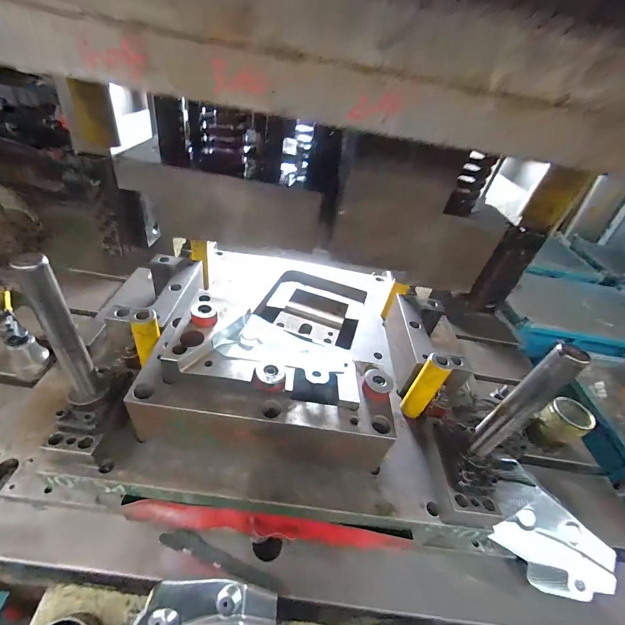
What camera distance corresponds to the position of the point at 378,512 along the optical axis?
0.457m

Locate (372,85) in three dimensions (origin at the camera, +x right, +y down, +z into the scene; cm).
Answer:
(2.8, -10.9, 15.7)

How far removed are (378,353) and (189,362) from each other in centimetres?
42.9

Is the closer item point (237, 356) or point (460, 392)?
point (237, 356)

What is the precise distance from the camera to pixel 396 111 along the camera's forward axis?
0.163 meters

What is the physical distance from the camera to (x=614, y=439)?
1.490m

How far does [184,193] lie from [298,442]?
1.273 feet

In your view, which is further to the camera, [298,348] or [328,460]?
[298,348]

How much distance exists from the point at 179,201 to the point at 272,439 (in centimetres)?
35.9

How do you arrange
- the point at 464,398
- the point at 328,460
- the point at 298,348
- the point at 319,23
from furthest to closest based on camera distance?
the point at 464,398 > the point at 298,348 > the point at 328,460 > the point at 319,23

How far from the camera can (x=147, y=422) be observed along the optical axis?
45.4 cm

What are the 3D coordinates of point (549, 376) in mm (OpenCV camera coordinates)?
(261, 72, 359)

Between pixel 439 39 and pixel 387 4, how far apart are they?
0.090 ft

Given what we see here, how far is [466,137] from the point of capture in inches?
6.60

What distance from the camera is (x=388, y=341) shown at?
29.52 inches

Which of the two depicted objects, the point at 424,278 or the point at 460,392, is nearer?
the point at 424,278

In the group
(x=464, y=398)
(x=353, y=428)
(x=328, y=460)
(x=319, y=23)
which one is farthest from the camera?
(x=464, y=398)

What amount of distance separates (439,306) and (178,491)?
0.628 m

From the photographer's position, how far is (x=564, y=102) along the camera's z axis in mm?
161

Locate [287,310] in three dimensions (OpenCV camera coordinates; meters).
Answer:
(-0.073, -0.003, 0.878)

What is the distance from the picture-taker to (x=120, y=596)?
0.439 m

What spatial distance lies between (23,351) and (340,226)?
2.432 feet

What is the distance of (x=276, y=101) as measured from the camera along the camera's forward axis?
0.161 m
